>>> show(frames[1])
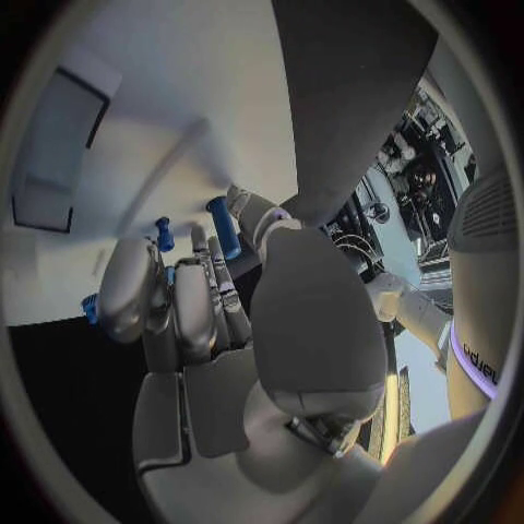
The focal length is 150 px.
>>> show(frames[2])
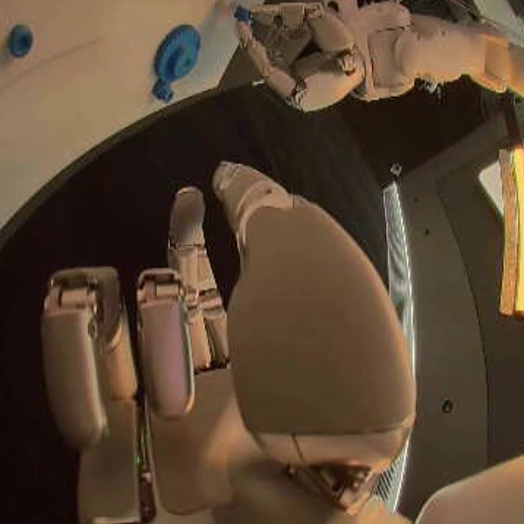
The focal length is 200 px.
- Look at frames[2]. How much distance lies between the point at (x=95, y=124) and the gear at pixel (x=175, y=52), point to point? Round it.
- Around 10 centimetres, point to point.
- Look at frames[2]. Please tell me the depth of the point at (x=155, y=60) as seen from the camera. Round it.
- Close to 14 centimetres.
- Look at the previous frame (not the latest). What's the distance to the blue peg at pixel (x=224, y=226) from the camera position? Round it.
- I'd estimate 12 centimetres.
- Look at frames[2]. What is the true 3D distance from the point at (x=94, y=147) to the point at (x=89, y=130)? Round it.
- approx 3 centimetres
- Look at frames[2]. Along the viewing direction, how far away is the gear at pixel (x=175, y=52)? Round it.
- 15 centimetres.
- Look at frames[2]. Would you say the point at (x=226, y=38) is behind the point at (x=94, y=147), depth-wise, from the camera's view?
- Yep
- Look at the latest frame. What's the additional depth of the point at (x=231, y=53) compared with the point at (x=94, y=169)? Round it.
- About 9 centimetres.
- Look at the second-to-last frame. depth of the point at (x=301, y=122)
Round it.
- Its depth is about 10 centimetres.
